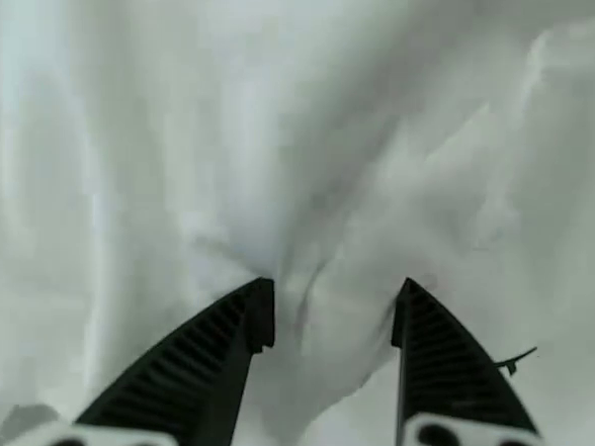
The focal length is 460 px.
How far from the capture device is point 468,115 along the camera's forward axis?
0.133 m

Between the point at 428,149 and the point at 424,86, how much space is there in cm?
1.9

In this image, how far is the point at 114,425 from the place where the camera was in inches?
3.47

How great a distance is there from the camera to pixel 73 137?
129 mm

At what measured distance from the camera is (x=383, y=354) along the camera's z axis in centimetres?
16.2

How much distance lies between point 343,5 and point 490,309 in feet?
0.357

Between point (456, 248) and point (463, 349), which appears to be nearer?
point (463, 349)

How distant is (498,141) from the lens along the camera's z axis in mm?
135

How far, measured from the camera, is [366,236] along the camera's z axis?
0.472 feet

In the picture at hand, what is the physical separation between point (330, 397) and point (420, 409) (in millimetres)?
84

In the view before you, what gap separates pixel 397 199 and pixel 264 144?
4.4cm

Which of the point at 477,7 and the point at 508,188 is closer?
the point at 477,7

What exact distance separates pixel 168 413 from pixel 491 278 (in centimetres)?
11.1

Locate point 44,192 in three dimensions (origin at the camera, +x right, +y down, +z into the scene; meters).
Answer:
(-0.074, -0.009, 0.134)

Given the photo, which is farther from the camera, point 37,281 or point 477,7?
point 37,281

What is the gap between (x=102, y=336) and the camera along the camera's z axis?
0.158 meters

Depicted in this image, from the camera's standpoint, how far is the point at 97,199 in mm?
137

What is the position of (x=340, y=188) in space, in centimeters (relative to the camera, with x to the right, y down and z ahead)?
(1.3, -1.1, 14.0)

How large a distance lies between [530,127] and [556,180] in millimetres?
19

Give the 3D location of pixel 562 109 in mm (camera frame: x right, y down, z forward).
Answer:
(74, -32, 129)

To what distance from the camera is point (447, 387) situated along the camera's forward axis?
9.7cm
